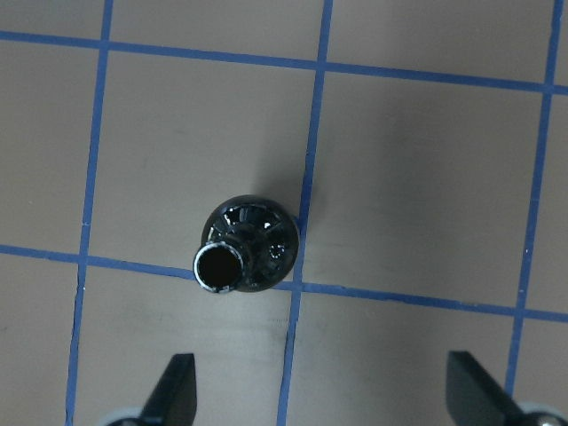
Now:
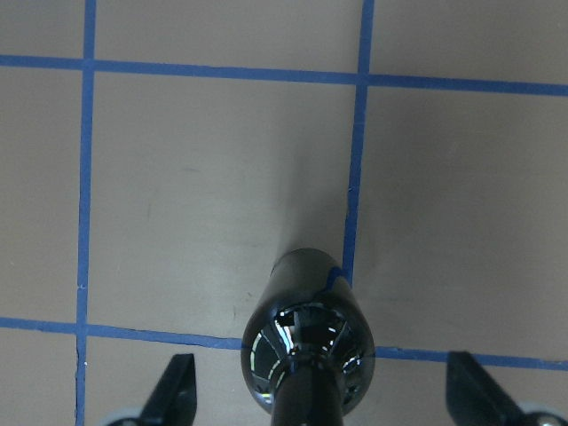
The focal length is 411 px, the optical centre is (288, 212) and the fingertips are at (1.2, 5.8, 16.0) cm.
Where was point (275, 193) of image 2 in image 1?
[247, 153]
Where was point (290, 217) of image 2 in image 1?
[258, 174]
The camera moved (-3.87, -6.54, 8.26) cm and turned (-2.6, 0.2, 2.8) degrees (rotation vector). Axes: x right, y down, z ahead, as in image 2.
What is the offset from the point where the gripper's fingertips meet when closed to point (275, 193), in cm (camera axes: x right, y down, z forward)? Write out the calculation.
Match in image 1: (247, 153)
Lens distortion: small
Corrected for the turn = (247, 153) rotated by (2.6, -0.2, -2.8) degrees = (242, 136)
Parallax in y = 136 - 193 = -57 px
Pixels from centre = 136 - 212 = -76 px
Depth = (focal length × move down - pixels from centre × move ahead) / parallax = (411 × (-6.54) - (-76) × 8.26) / (-57) = (-2687.94 - (-627.76)) / (-57) = -2060.18 / (-57) = 36.1 cm
Right of the camera = (x - centre x) × depth / focal length = (275 - 288) × 36.1 / 411 = -1.1 cm
Down from the camera = (y - centre y) × depth / focal length = (193 - 212) × 36.1 / 411 = -1.7 cm
From the fingertips = (right, down, depth) - fingertips = (-1.1, -1.7, 36.1) - (1.2, 5.8, 16.0) = (-2.3, -7.5, 20.1) cm
Would closing now pinch that exact spot? no
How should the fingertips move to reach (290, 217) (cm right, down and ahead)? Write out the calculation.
Match in image 1: (258, 174)
Lens distortion: small
Corrected for the turn = (258, 174) rotated by (2.6, -0.2, -2.8) degrees = (254, 157)
Parallax in y = 157 - 217 = -60 px
Pixels from centre = 157 - 212 = -55 px
Depth = (focal length × move down - pixels from centre × move ahead) / parallax = (411 × (-6.54) - (-55) × 8.26) / (-60) = (-2687.94 - (-454.3)) / (-60) = -2233.64 / (-60) = 37.2 cm
Right of the camera = (x - centre x) × depth / focal length = (290 - 288) × 37.2 / 411 = 0.2 cm
Down from the camera = (y - centre y) × depth / focal length = (217 - 212) × 37.2 / 411 = 0.5 cm
From the fingertips = (right, down, depth) - fingertips = (0.2, 0.5, 37.2) - (1.2, 5.8, 16.0) = (-1.0, -5.3, 21.2) cm
Would closing now pinch that exact spot? no
